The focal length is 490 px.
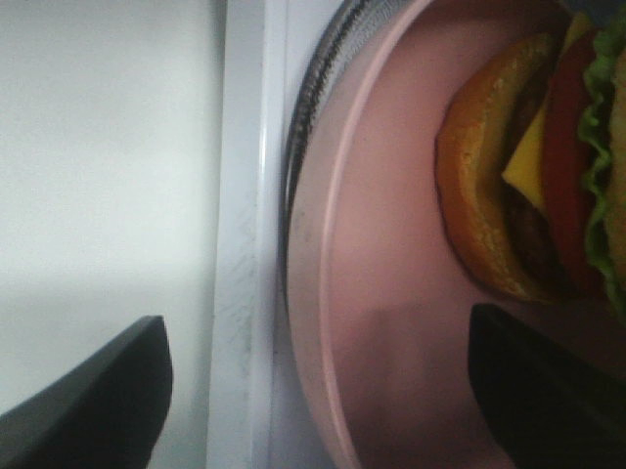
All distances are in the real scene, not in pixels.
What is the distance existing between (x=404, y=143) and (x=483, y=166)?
0.029 meters

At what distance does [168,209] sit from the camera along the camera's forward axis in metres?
0.183

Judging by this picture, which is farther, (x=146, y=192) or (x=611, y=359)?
(x=611, y=359)

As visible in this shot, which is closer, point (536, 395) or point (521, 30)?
point (536, 395)

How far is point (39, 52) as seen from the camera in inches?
6.22

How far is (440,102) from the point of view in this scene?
0.189 metres

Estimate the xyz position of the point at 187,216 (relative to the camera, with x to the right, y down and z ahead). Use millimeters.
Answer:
(-48, 0, 187)

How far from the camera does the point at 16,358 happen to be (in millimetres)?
153

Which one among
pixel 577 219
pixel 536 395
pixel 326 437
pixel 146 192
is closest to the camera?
pixel 536 395

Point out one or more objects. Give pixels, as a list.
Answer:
- glass turntable (310, 118)

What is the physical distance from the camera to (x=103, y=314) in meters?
0.169

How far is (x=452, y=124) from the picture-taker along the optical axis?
0.183 meters

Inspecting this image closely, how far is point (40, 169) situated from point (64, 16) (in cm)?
5.1

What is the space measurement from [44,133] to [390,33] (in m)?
0.113

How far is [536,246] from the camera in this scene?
0.553 feet

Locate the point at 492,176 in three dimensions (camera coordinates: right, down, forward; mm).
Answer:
(62, -14, 170)

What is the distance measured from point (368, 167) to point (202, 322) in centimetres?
8.7

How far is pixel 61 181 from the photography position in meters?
0.161
